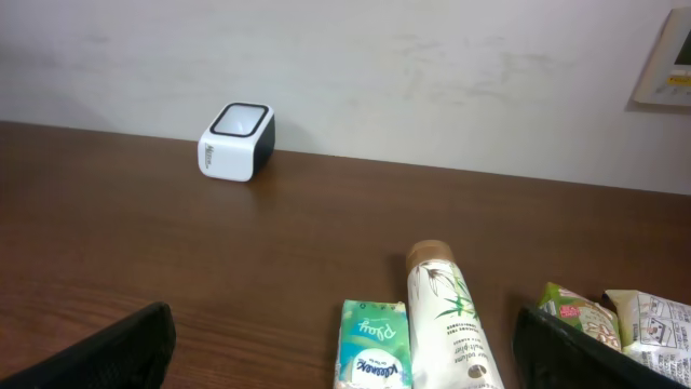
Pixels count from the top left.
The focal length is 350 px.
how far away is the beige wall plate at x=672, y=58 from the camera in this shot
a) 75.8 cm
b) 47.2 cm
b
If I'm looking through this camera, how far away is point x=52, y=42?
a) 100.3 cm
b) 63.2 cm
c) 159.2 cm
b
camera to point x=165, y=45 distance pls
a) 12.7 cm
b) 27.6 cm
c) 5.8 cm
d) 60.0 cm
d
